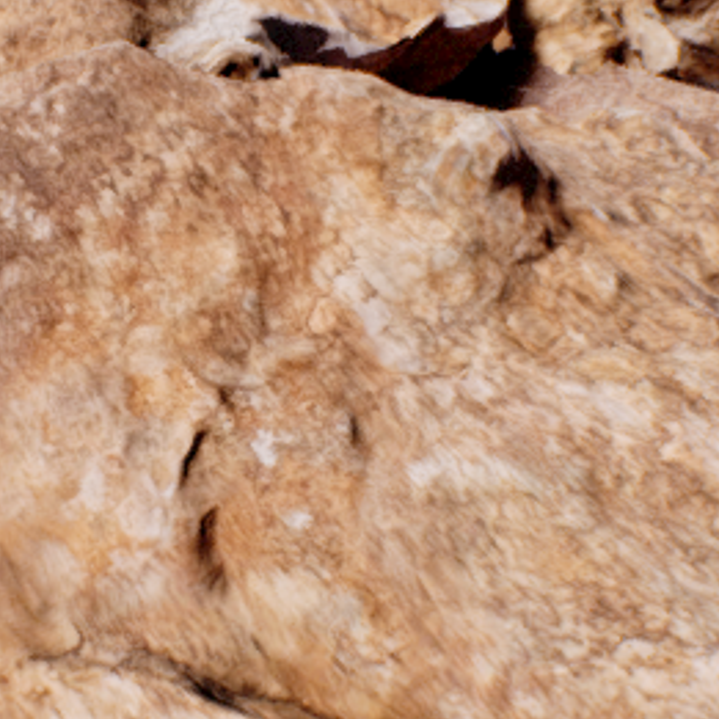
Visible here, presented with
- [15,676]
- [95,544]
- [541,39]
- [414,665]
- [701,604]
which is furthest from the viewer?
[541,39]

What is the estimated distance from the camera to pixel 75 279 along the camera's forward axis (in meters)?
19.1

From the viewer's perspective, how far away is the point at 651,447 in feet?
76.6

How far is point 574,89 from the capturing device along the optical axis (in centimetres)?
4636

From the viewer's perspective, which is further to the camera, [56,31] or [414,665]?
[56,31]

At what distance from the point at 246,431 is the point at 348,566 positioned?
3633 mm

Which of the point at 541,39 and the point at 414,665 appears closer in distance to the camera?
the point at 414,665

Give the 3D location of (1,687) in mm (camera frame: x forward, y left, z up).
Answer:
(13441, 5752, -5251)

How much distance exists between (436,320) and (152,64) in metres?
10.7

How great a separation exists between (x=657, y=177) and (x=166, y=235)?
838 inches

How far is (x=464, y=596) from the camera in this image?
19.0 metres

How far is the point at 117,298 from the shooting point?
19.5m

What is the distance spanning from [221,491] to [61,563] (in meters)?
3.80

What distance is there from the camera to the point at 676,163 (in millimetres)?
36912

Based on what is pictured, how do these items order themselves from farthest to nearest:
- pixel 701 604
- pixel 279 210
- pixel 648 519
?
pixel 279 210 > pixel 648 519 > pixel 701 604

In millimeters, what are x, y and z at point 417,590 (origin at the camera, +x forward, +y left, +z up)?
(18562, -984, -4639)

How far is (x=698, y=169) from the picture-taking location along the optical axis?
121 feet

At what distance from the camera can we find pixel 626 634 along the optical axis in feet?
60.4

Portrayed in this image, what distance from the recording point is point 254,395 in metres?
20.2

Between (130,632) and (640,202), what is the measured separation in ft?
82.6

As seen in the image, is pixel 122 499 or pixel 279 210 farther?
pixel 279 210

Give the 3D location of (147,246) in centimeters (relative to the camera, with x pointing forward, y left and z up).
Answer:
(2077, 522, 276)

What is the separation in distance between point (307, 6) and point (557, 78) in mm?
19393
